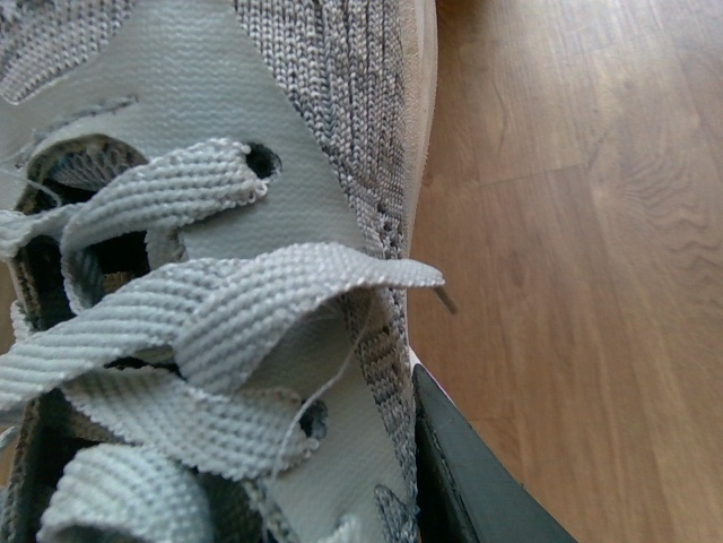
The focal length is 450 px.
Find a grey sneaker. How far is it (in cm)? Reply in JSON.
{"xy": [209, 157], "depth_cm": 6.1}
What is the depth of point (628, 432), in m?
0.398
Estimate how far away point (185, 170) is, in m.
0.060
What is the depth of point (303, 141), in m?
0.066
